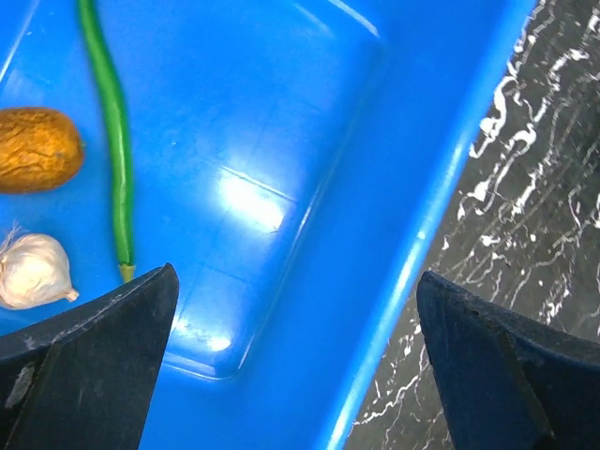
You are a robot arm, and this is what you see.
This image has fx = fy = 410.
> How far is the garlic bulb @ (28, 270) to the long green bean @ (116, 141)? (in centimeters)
around 10.1 centimeters
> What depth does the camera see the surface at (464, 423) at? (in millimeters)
around 104 millimeters
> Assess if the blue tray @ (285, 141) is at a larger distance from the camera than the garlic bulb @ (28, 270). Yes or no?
yes
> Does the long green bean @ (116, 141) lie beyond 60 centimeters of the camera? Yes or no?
no
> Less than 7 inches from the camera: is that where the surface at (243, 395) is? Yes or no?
no
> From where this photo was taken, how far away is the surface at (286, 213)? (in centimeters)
around 33.0 centimeters
